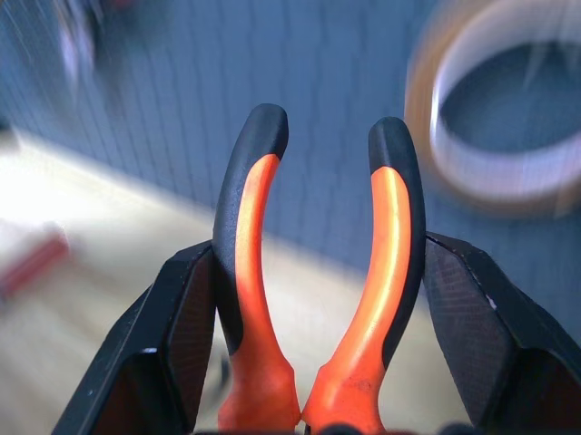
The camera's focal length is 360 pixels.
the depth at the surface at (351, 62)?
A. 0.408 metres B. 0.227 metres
B. 0.227 metres
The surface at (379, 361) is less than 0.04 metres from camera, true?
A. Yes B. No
B. No
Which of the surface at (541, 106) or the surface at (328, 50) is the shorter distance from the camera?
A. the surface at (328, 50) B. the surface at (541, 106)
B. the surface at (541, 106)
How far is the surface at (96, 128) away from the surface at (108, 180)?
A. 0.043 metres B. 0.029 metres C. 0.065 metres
C. 0.065 metres
